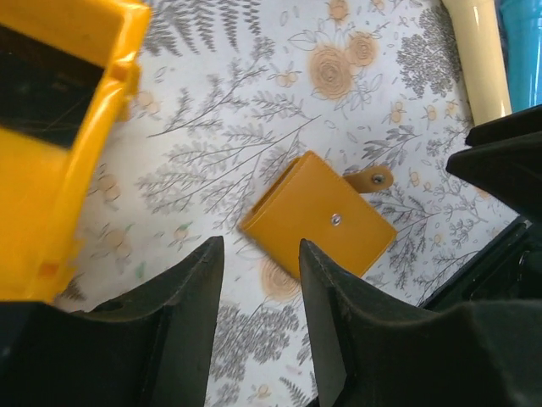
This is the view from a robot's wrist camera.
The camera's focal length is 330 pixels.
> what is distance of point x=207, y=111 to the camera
238 mm.
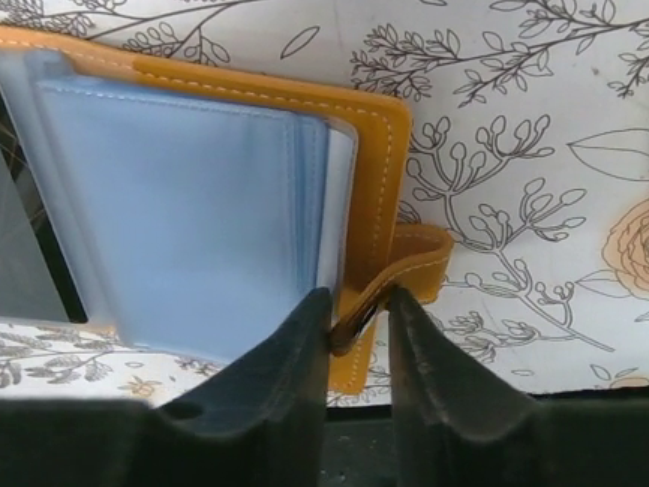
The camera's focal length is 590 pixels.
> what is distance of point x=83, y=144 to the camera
134 mm.
